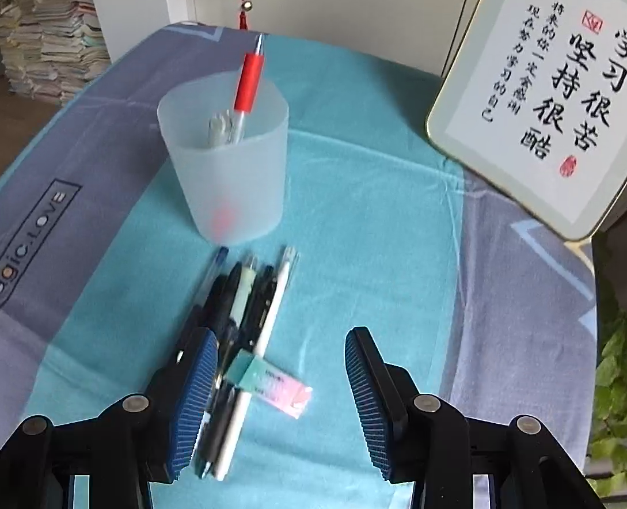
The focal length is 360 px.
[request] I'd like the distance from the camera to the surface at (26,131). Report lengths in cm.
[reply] 99.8
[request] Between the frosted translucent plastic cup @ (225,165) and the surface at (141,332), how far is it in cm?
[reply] 12.2
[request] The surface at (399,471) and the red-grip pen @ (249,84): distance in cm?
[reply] 20.2
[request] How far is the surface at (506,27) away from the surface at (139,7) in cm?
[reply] 70.5
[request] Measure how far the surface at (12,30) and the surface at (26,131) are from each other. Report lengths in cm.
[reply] 44.1
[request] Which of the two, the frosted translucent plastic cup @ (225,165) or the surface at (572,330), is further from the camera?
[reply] surface at (572,330)
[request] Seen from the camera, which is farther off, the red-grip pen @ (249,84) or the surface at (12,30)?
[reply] surface at (12,30)
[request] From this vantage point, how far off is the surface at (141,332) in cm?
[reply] 20.8
